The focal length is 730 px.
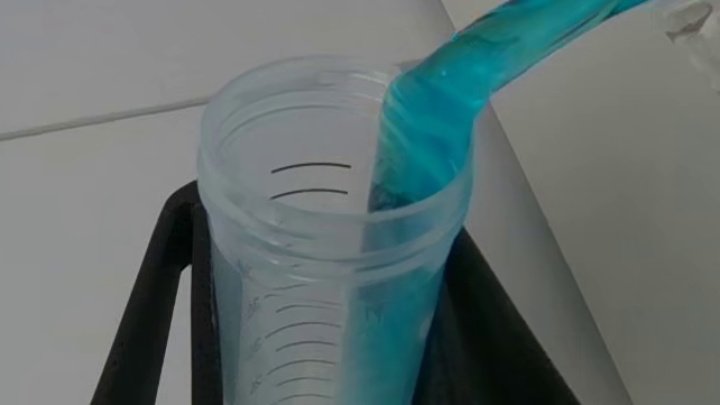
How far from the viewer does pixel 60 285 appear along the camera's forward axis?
0.32 metres

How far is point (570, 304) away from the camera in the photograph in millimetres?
370

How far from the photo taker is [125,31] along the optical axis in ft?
1.27

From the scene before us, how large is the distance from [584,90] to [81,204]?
0.795 feet

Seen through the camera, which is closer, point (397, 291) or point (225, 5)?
point (397, 291)

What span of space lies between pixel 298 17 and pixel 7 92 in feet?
0.55

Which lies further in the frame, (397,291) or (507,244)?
(507,244)

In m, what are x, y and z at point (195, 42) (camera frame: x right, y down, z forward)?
(-0.091, -0.089, 0.394)

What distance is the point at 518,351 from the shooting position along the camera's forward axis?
0.09 meters

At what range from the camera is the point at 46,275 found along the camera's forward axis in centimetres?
31.7

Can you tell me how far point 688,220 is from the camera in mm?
304

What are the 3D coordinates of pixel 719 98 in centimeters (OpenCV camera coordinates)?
(12.3, -3.6, 27.4)

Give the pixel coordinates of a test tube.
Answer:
(325,282)

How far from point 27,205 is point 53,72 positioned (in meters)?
0.08

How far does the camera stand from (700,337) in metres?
0.31

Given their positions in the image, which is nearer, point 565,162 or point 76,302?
point 76,302

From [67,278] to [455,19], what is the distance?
0.24 m

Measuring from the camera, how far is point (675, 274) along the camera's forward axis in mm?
316
